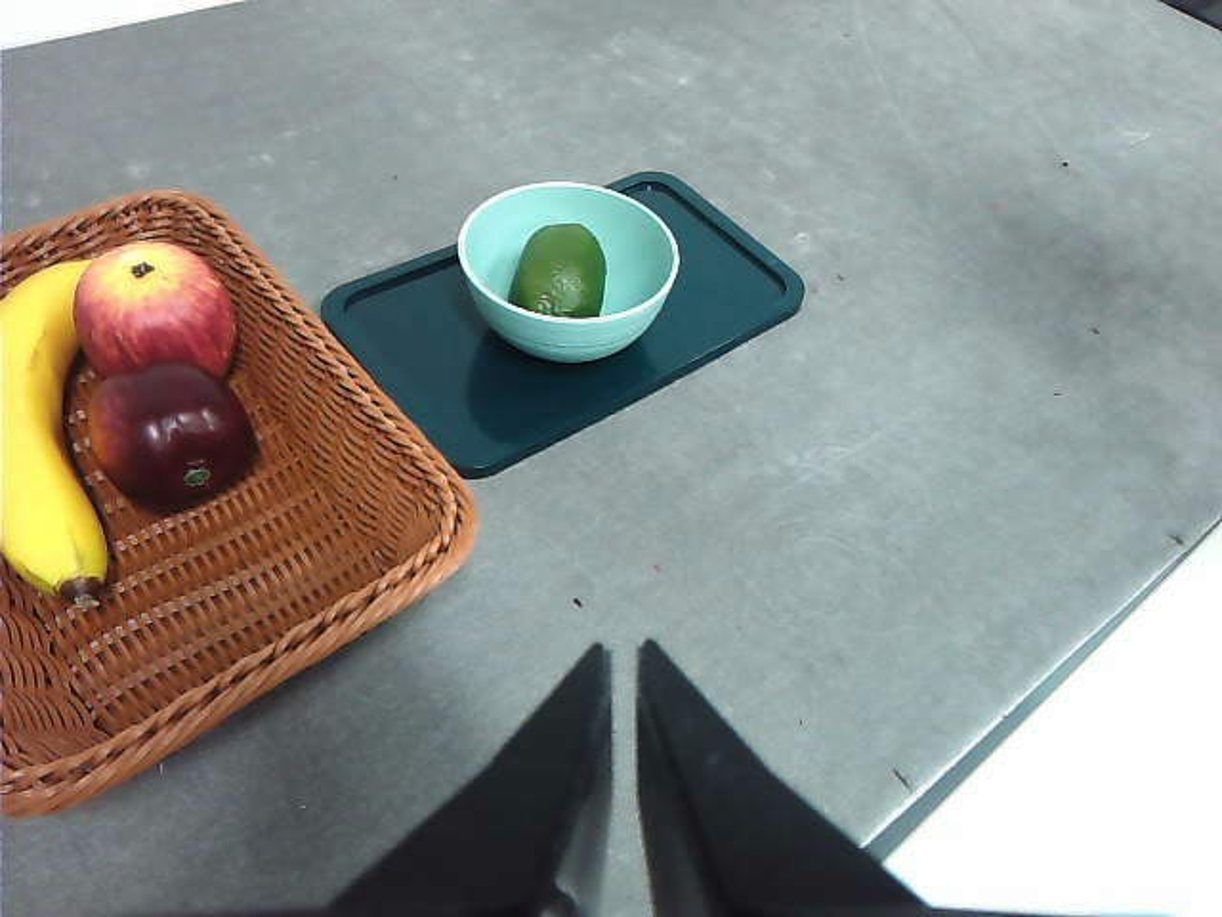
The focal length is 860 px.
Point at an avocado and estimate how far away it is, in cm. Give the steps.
Position in the image: (558, 268)
Edge pixels: (516, 270), (606, 270)
Size in the image = 606 − 516 = 90 px
Actual size ≈ 5.0 cm
Depth = focal length × actual size / size in the image = 860 × 5.0 / 90 = 47.8 cm
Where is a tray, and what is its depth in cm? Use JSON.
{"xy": [726, 287], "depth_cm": 54.5}
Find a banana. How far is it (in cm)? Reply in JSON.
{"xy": [35, 449], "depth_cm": 37.2}
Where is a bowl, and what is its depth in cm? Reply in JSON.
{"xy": [640, 316], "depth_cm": 46.0}
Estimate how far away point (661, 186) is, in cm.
60.5
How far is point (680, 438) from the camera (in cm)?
46.9
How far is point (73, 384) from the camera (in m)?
0.44
